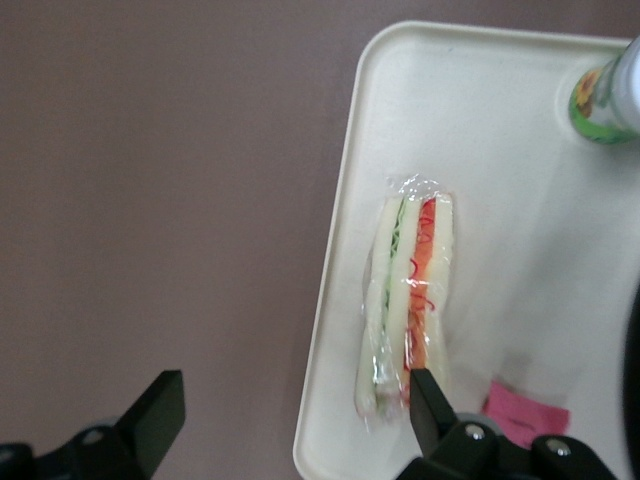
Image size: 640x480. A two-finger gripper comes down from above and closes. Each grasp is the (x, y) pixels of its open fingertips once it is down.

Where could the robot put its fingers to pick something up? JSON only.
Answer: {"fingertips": [[352, 301], [462, 318]]}

